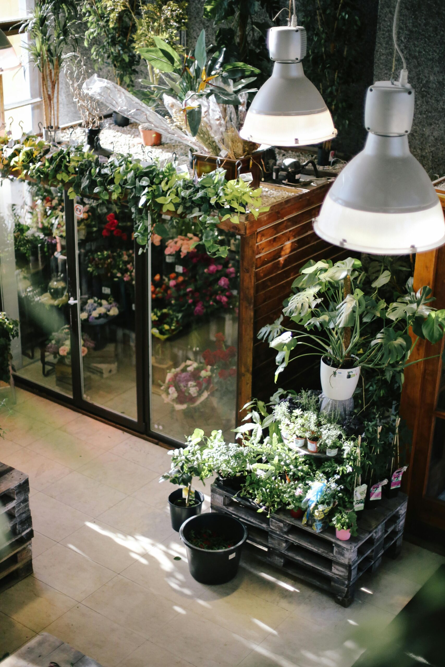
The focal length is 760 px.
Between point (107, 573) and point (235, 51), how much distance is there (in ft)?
11.8

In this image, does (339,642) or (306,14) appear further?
(306,14)

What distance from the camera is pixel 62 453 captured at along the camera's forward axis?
6.06 metres

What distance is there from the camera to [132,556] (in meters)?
4.99

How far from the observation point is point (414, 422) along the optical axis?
4867 mm

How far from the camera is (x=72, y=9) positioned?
6000 mm

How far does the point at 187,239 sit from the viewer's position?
547 centimetres

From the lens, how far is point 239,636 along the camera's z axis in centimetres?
435

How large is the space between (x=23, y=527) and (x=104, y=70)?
391 cm

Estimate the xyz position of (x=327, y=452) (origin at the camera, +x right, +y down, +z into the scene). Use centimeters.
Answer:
(63, 72, 457)

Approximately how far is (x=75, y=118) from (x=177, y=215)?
7.45 ft

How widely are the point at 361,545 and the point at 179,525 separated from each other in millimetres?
1251

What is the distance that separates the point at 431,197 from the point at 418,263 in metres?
2.63

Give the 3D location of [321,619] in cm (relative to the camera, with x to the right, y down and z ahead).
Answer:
(59, 169, 448)

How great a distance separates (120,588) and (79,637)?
0.46 metres

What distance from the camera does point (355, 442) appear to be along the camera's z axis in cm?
451

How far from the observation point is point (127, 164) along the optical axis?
5020mm

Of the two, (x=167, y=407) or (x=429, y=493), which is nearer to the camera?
(x=429, y=493)

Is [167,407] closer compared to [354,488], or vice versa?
[354,488]

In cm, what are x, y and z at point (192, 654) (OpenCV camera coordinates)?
(-17, 179, 422)

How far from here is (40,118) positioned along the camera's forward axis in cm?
687
